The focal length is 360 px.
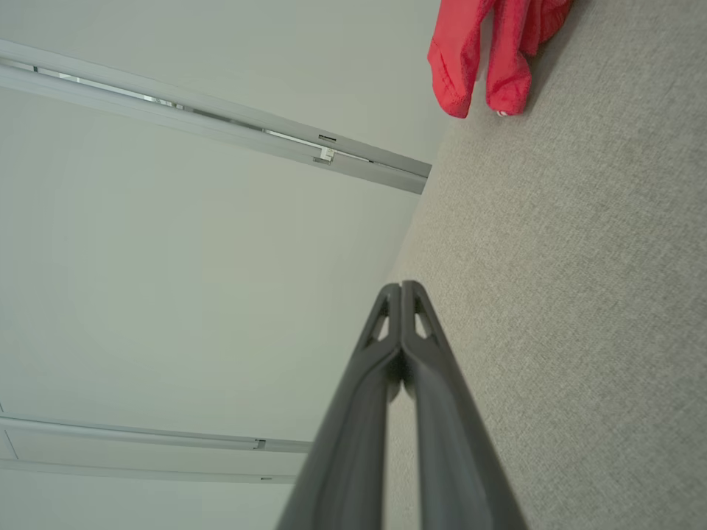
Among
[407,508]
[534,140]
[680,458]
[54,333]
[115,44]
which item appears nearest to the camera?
[680,458]

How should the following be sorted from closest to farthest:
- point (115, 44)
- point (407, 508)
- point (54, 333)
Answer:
1. point (407, 508)
2. point (115, 44)
3. point (54, 333)

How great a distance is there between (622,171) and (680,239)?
41 millimetres

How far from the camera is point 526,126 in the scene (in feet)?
0.709

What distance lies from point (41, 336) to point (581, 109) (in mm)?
965

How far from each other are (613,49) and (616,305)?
0.408 ft

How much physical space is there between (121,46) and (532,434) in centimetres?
67.5

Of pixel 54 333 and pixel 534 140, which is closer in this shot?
pixel 534 140

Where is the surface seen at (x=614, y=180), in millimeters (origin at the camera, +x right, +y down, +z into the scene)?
(116, -38, 149)

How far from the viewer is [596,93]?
0.542ft

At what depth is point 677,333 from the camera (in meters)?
0.119

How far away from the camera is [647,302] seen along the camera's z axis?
13.0 cm

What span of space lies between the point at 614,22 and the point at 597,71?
0.025 m

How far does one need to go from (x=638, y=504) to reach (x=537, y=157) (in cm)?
17.4

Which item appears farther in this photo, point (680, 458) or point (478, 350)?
point (478, 350)

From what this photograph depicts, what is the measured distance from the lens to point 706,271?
0.112 metres

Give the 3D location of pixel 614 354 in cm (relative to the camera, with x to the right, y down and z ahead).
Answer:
(10.9, 3.8, 14.0)

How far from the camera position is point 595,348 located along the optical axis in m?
0.149

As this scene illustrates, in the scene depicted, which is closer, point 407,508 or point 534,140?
point 534,140

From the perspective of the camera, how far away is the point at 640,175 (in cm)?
13.8

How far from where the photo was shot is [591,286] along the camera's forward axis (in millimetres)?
154

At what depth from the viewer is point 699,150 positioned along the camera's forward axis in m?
0.118

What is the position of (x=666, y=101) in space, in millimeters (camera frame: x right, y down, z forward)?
(126, -66, 131)
